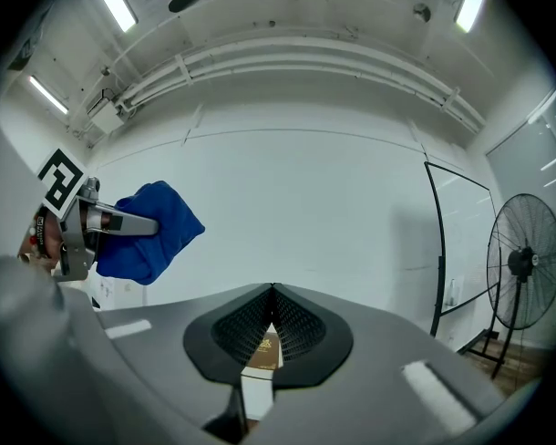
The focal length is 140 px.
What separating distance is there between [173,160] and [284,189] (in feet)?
3.621

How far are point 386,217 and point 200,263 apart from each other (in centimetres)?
133.3

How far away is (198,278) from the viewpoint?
807 mm

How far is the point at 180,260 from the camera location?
2.752 feet

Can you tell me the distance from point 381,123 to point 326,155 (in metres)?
0.859

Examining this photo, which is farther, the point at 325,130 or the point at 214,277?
the point at 325,130

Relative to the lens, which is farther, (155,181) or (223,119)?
(223,119)

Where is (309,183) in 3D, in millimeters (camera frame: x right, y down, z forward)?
(219, -268, 924)

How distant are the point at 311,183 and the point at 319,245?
424 millimetres

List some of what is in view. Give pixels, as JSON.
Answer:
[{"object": "book", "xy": [265, 353]}]

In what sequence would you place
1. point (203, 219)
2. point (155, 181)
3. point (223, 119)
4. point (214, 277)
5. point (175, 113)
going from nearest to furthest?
point (214, 277) → point (203, 219) → point (155, 181) → point (223, 119) → point (175, 113)

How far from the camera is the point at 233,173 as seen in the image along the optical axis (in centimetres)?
96.8

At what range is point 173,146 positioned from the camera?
1092 millimetres

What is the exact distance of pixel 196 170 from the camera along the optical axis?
99.6 cm

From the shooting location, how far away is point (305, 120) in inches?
41.75

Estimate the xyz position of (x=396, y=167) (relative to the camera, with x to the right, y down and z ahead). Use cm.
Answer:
(103.0, -46.9, 92.9)

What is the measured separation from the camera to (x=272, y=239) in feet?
2.798

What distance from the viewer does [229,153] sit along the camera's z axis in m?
1.014
